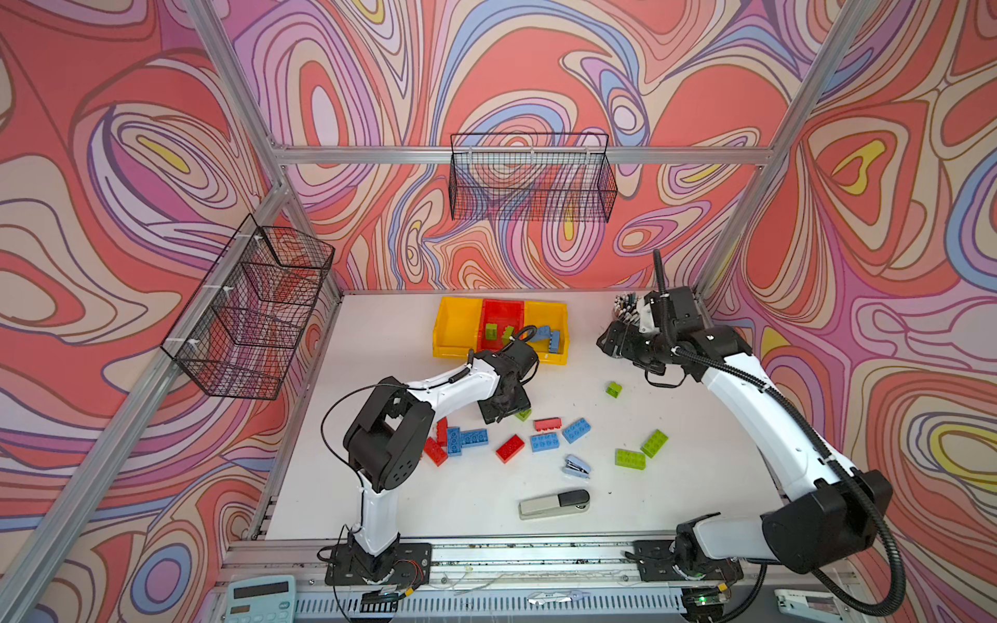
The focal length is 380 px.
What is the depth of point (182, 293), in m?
0.666
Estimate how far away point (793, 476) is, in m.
0.433
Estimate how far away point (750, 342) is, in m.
1.031
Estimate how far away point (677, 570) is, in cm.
73.1
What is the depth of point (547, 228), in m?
1.121
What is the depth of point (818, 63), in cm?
79.2
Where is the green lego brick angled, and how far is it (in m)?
(657, 441), 0.896 m
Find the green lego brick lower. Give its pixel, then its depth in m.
(634, 460), 0.868 m
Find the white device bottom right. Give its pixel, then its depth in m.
(798, 604), 0.683 m
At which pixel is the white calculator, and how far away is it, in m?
(250, 598), 0.690 m
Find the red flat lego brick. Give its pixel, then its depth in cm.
(544, 424), 94.1 cm
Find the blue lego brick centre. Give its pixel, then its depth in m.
(545, 441), 0.899 m
